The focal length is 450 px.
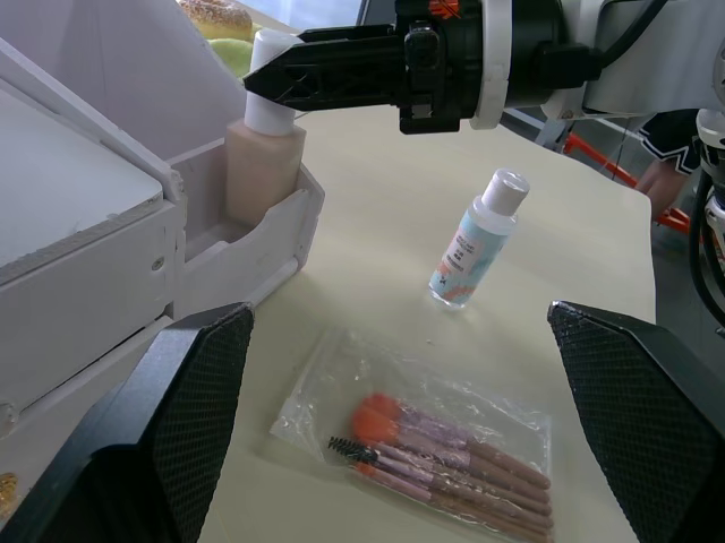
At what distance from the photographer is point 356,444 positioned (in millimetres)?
225

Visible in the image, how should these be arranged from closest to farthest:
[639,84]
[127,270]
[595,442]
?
[595,442] < [127,270] < [639,84]

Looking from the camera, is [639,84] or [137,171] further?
[639,84]

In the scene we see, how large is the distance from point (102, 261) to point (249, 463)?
0.121 meters

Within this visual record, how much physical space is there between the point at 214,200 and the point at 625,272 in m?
0.378

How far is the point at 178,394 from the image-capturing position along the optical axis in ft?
0.211

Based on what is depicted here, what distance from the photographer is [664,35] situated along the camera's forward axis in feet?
0.604

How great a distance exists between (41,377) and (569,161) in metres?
0.628

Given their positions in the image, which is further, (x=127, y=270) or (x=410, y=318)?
(x=410, y=318)

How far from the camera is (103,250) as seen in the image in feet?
0.427

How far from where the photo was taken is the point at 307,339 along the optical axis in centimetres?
26.9

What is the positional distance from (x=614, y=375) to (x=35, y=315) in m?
0.140

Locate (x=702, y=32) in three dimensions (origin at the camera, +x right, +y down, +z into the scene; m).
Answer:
(0.140, -0.097, 0.182)

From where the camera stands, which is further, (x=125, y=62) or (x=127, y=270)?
(x=125, y=62)

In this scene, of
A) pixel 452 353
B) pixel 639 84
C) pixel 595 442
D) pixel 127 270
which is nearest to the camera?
pixel 595 442

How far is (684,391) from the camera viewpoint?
6.1 cm

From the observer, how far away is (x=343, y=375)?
257 millimetres

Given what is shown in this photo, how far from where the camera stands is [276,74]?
0.199 metres

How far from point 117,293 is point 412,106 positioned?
0.146 metres

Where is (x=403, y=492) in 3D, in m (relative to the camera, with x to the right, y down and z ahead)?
(0.021, 0.107, 0.214)

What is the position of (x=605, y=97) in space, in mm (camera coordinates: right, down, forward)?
(112, -79, 203)

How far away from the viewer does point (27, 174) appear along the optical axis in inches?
5.20

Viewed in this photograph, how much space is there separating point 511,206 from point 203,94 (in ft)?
0.618
